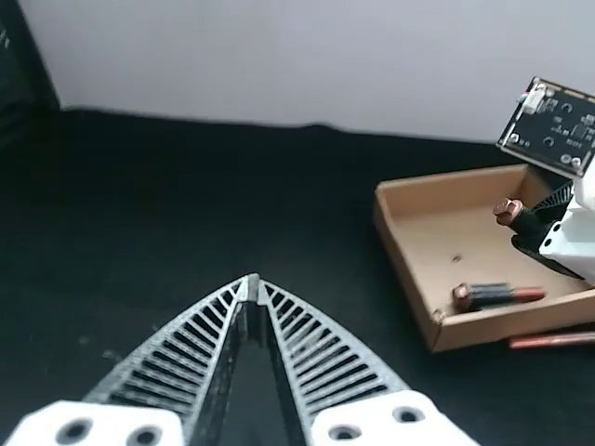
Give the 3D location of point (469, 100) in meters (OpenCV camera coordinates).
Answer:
(0.206, -0.131, 0.482)

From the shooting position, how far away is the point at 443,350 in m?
0.309

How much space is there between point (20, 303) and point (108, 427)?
327 mm

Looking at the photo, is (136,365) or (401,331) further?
(401,331)

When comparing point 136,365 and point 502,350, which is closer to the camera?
point 136,365

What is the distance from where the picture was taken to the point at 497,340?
31.9 centimetres

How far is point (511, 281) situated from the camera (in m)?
0.349

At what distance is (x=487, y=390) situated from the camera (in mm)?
289

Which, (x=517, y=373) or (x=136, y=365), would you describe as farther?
(x=517, y=373)

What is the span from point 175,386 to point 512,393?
0.928 feet

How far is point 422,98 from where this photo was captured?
48.9 cm

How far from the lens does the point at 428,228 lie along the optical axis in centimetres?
39.2

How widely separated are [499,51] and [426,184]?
177 mm

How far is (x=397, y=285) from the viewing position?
35.0 cm

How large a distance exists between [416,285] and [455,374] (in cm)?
6.5

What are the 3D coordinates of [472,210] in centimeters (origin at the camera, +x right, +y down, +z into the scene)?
(17.9, -0.5, 41.2)

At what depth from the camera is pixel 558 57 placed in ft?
1.423

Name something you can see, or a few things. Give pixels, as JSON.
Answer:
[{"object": "table", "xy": [140, 205]}]
